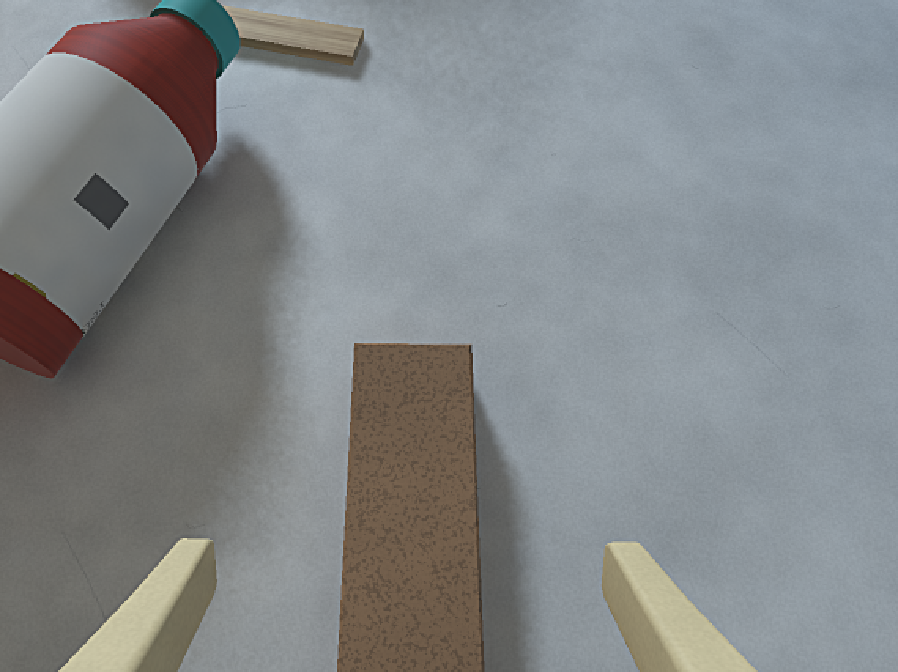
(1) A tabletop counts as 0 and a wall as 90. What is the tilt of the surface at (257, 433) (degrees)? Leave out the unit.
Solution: 0
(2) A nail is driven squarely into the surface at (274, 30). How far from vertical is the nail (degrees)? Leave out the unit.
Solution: 0
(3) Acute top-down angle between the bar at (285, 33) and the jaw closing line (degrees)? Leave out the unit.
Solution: 14
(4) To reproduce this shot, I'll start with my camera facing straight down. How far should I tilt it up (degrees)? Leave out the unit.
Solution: 26
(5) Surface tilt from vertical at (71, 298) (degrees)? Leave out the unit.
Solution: 8
